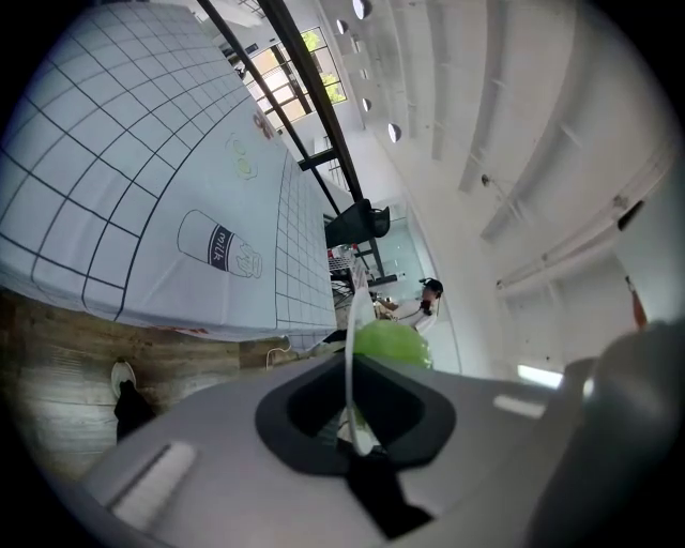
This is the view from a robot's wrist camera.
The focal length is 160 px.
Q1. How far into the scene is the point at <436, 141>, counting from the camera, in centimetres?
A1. Roughly 297.9cm from the viewpoint.

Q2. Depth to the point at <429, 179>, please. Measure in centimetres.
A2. It's about 351.8cm away.

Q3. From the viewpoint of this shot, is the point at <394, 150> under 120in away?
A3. no

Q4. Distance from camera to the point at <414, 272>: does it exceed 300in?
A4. no

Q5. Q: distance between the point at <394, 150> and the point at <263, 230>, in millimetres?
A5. About 5379mm apart.

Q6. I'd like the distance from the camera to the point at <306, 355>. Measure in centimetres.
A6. About 160.1cm.

